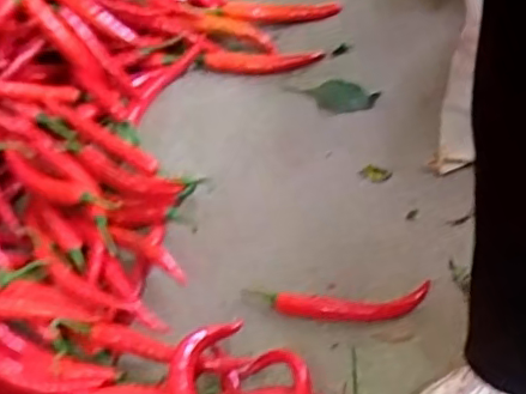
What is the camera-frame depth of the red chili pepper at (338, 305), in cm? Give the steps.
Opposite edges: (248, 294), (431, 285)
Actual span across the view ≈ 16.5 cm
Apparent span = √((431 − 248)² + (294 − 285)²) = 183 px
Focal length ≈ 680 px
Depth = focal length × actual span / apparent span = 680 × 16.5 / 183 = 61.3 cm
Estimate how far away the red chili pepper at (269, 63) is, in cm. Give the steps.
Opposite edges: (200, 58), (322, 59)
Actual span across the view ≈ 14.6 cm
Apparent span = √((322 − 200)² + (59 − 58)²) = 122 px
Depth = focal length × actual span / apparent span = 680 × 14.6 / 122 = 81.4 cm
